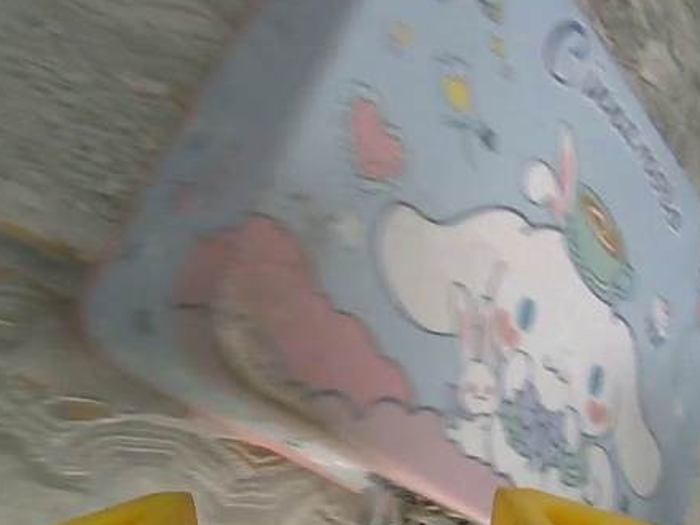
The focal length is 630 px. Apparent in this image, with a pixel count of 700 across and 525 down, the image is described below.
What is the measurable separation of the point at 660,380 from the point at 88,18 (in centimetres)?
18.6

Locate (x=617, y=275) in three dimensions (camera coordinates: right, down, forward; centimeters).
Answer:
(7.2, 0.4, 17.0)

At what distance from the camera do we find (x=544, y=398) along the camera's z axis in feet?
0.476

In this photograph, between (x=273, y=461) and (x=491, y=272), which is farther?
(x=273, y=461)

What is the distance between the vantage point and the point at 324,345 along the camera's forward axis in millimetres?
107

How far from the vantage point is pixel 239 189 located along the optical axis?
4.24 inches

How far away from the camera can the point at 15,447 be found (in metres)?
0.137

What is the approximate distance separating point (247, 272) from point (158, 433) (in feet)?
0.268

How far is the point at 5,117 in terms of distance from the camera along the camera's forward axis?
0.142 meters

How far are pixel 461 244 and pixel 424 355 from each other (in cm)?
2.5

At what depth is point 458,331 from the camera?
0.418 feet

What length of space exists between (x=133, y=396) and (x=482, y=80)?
113mm

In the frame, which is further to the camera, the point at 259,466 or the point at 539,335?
the point at 259,466

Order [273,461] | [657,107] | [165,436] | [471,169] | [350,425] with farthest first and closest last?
[657,107] > [273,461] > [165,436] > [471,169] > [350,425]

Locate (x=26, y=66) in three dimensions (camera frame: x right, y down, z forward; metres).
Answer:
(-0.076, -0.046, 0.146)

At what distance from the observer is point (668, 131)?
38.7 cm

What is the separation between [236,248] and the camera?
9.8 cm

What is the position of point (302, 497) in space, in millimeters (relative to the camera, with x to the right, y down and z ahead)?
(-15, 72, 188)

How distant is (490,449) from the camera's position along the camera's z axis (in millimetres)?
132

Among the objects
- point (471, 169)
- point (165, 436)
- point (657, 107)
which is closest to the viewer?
point (471, 169)

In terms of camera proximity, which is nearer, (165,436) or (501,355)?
(501,355)

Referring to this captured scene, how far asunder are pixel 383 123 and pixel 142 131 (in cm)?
7.7

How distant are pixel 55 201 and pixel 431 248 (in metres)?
0.091
